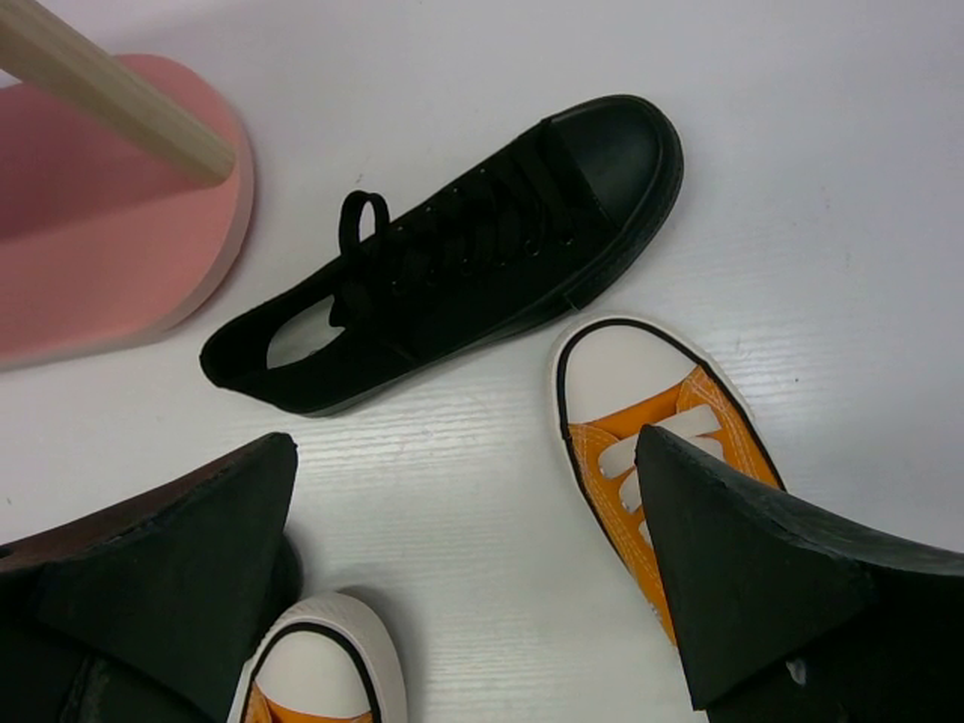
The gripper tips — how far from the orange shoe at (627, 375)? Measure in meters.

roughly 0.134 meters

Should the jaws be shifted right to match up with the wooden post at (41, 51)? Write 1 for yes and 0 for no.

0

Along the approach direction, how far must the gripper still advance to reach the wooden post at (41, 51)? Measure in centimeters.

I'd say 16.0 centimeters.

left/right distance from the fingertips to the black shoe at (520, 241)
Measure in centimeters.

Something like 2.2 centimeters right.

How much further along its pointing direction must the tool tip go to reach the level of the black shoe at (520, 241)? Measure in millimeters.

The black shoe at (520, 241) is 142 millimeters ahead.

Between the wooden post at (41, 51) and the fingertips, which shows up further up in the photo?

The wooden post at (41, 51) is further up in the photo.

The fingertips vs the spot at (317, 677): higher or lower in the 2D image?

The fingertips are higher in the 2D image.

